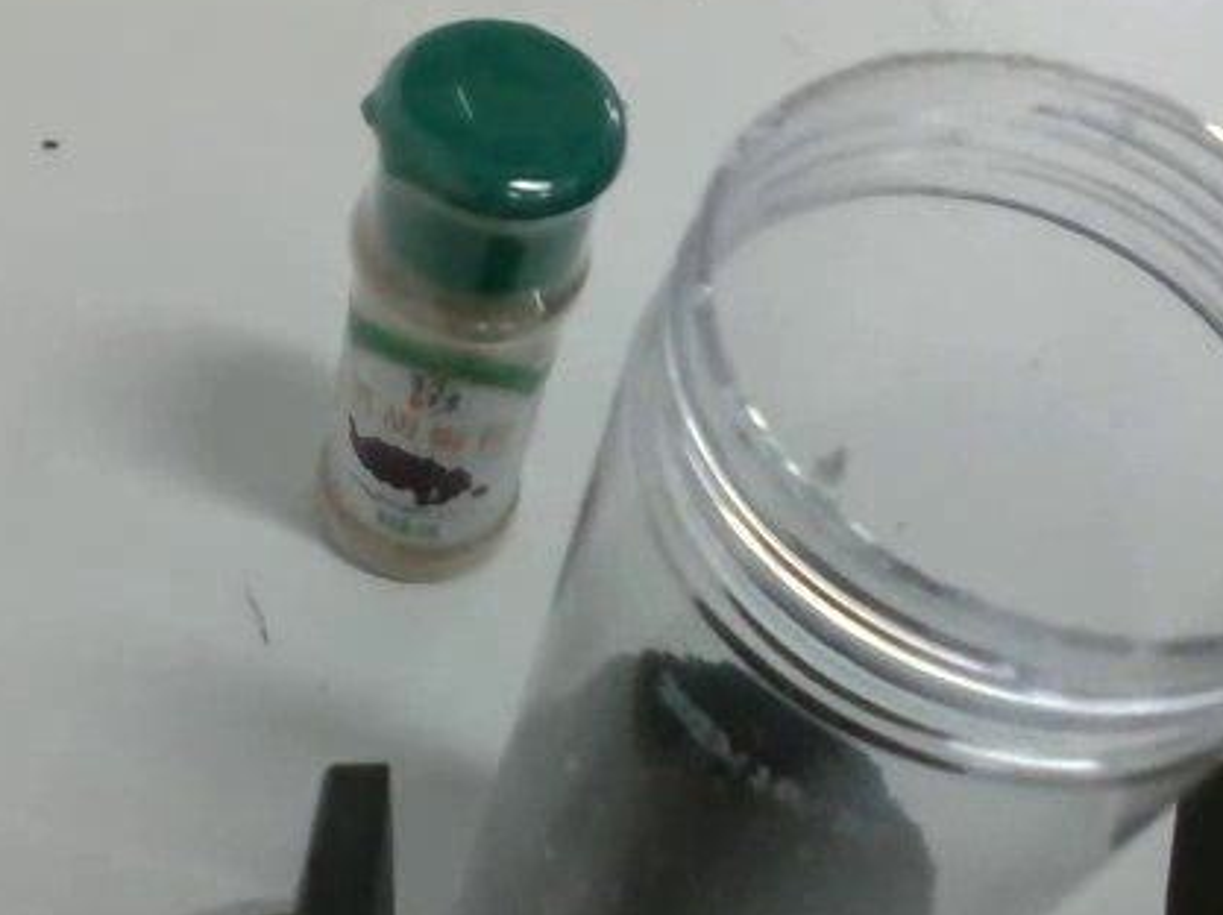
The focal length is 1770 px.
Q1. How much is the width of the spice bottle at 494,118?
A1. 3.3cm

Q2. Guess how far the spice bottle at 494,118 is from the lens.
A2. 25.2cm

